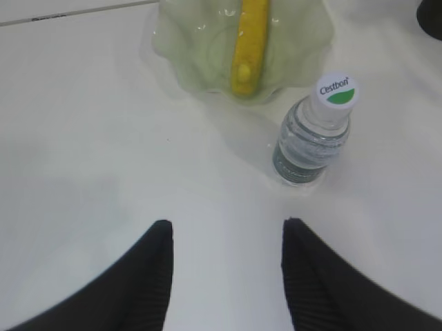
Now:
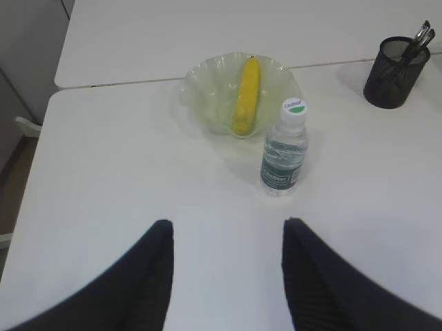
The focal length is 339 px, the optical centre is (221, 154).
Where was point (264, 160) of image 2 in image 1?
[280, 151]
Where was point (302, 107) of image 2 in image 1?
[350, 93]
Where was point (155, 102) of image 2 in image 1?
[121, 42]
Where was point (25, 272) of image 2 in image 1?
out of view
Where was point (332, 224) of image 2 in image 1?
[369, 226]
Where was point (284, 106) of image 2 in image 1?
[320, 91]
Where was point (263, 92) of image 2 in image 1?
[274, 21]
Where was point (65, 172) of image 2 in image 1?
[7, 156]
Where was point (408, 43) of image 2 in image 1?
out of view
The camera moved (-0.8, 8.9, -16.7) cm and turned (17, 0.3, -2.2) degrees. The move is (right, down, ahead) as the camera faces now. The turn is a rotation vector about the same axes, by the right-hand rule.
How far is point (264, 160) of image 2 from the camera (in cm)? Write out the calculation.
Match in image 1: (280, 151)
Lens distortion: small
Without the rotation = (280, 151) rotated by (-17, -0.3, 2.2) degrees = (279, 257)
Parallax in y = 257 - 160 = 97 px
Pixels from centre = 257 - 154 = 103 px
Depth = (focal length * move down - pixels from centre * move ahead) / parallax = (339 * 8.9 - 103 * (-16.7)) / 97 = (3017.1 - (-1720.1)) / 97 = 4737.2 / 97 = 48.8 cm
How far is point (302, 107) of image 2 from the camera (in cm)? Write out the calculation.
Match in image 1: (350, 93)
Lens distortion: small
Without the rotation = (350, 93) rotated by (-17, -0.3, 2.2) degrees = (347, 199)
Parallax in y = 199 - 107 = 92 px
Pixels from centre = 199 - 154 = 45 px
Depth = (focal length * move down - pixels from centre * move ahead) / parallax = (339 * 8.9 - 45 * (-16.7)) / 92 = (3017.1 - (-751.5)) / 92 = 3768.6 / 92 = 41.0 cm
